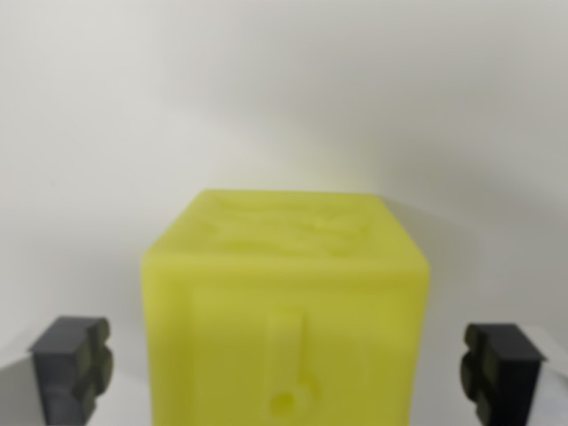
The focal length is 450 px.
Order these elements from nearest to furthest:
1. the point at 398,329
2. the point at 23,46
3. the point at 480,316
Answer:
the point at 398,329
the point at 23,46
the point at 480,316

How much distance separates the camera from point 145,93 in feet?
0.404

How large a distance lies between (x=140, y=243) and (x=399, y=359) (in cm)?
8.3

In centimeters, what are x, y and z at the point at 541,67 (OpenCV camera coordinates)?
(6.8, -4.0, 12.2)

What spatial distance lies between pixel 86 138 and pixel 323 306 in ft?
0.275

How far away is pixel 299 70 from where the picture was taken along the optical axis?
122mm

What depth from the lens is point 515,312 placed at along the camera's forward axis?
143 mm

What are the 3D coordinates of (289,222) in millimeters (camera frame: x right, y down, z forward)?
(0, 2, 109)

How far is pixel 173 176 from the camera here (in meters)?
0.130

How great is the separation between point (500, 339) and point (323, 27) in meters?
0.088

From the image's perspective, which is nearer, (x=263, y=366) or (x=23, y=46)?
(x=263, y=366)

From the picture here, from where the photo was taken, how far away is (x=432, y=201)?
0.133 meters

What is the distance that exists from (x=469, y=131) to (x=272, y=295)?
3.04 inches

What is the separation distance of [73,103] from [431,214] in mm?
106

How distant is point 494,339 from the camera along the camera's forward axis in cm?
10.1

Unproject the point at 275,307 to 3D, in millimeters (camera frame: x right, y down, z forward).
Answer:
(-3, 18, 89)

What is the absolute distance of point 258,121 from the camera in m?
0.126

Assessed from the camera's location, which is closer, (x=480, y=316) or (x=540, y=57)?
(x=540, y=57)

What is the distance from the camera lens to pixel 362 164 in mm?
129

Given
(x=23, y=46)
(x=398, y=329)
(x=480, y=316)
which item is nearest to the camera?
(x=398, y=329)

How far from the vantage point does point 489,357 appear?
0.100 metres

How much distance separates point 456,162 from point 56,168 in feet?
0.374
